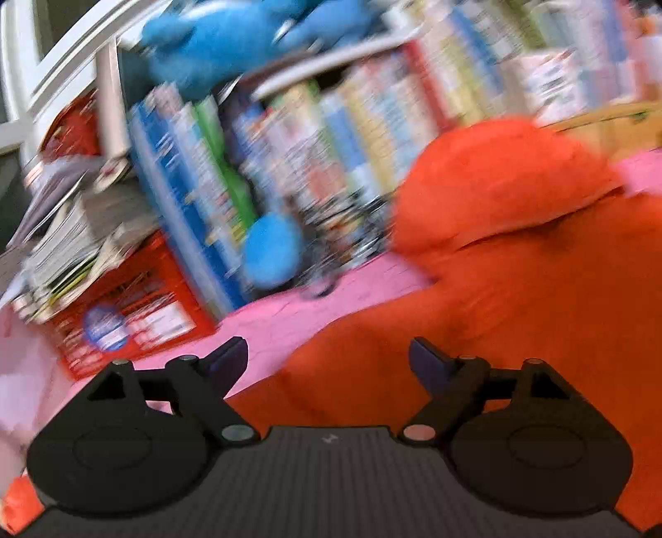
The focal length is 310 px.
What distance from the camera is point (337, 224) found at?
1.169ft

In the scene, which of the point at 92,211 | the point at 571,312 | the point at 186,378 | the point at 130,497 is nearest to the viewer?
the point at 130,497

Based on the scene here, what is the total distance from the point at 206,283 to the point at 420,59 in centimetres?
35.8

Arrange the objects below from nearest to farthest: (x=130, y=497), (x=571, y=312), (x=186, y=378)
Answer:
(x=130, y=497), (x=186, y=378), (x=571, y=312)

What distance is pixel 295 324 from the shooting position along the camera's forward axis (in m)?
0.327

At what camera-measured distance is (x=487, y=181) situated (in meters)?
0.263

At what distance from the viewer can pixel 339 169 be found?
341mm

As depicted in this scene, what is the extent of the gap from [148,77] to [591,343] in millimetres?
481

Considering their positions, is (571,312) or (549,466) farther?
(571,312)

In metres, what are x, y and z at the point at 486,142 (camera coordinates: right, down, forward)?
(0.164, -0.131, 0.276)

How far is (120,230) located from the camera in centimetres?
27.8

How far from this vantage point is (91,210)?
0.832 feet

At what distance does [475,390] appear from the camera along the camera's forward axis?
7.4 centimetres

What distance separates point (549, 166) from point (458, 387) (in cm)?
28.4

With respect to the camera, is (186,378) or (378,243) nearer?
(186,378)

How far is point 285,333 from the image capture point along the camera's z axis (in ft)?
1.047

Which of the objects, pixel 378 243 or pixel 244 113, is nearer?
pixel 244 113

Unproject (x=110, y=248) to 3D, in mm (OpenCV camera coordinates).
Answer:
(-227, -19, 260)

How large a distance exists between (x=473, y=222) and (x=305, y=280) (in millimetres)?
178

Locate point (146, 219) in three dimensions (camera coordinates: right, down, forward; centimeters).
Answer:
(-21.4, -5.5, 31.2)

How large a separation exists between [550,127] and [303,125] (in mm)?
302

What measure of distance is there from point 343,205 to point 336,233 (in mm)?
34

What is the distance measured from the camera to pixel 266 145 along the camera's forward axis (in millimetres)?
317
